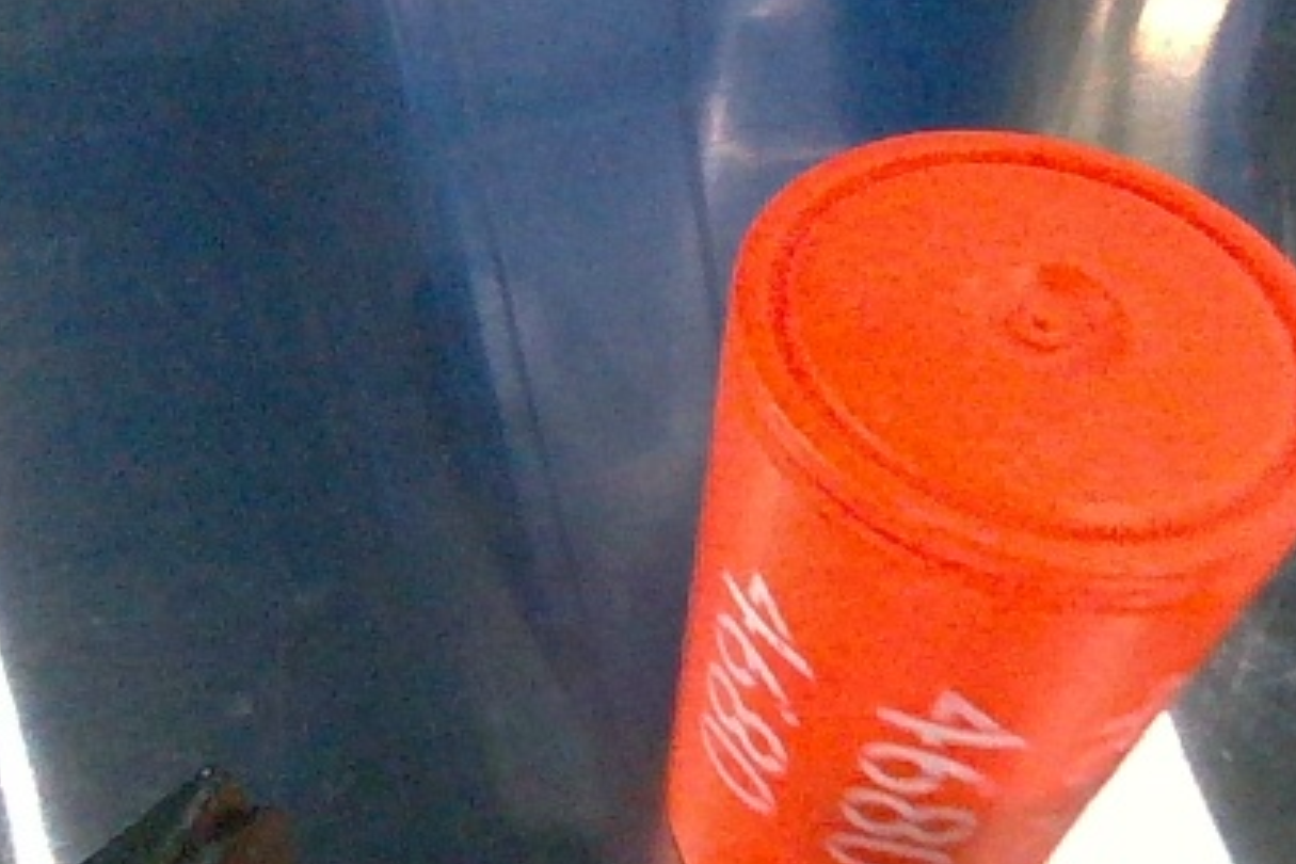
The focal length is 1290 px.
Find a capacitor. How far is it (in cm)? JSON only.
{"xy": [1003, 555], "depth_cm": 8.7}
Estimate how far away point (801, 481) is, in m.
0.09
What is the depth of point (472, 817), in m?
0.17
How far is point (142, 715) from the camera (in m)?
0.18
